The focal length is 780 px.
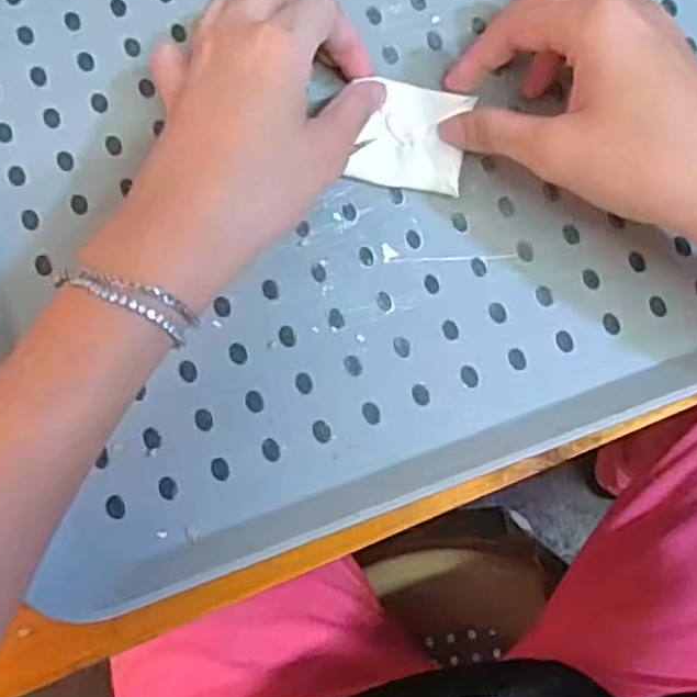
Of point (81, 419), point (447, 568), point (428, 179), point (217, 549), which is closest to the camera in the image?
point (81, 419)

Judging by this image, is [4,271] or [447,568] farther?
[447,568]

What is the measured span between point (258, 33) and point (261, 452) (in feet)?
0.502

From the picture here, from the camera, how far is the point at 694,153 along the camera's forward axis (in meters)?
0.251

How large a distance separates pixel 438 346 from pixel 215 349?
0.295ft

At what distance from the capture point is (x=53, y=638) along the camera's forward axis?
0.302 meters

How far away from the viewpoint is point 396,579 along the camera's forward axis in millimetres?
572

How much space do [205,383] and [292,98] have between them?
116mm

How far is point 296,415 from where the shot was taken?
1.017ft

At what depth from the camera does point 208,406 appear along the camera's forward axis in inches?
12.29

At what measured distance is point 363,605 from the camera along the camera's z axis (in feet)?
1.716

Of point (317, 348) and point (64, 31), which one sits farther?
point (64, 31)

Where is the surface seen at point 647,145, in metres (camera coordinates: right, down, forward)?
(0.101, -0.068, 0.257)

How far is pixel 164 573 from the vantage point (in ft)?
0.956

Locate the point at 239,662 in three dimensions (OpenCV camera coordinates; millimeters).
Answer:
(-64, 190, 471)

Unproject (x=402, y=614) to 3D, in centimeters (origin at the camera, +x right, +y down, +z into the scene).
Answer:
(4.1, 19.7, 56.8)

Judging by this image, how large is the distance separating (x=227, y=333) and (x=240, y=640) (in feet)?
0.822

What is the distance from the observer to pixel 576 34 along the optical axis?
0.271m

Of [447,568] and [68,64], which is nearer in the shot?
[68,64]

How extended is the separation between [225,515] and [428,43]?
219mm

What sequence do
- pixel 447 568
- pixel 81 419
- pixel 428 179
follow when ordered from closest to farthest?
1. pixel 81 419
2. pixel 428 179
3. pixel 447 568

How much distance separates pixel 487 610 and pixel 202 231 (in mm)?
416

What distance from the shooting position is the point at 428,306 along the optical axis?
0.317 meters
